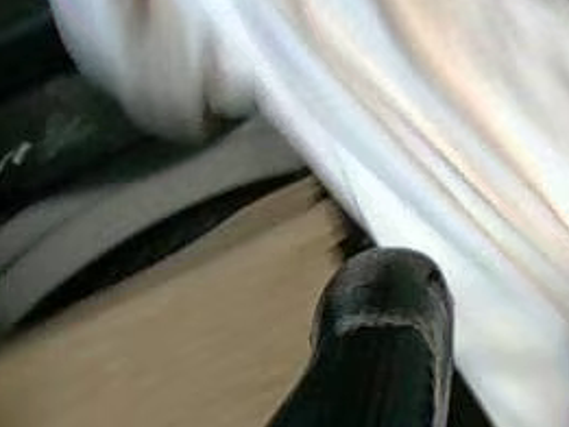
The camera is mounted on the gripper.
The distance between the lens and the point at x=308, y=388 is 7.3 cm.
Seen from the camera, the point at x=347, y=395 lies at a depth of 7.0 cm.
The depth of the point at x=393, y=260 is 9.7 cm.
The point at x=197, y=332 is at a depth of 43.8 cm.
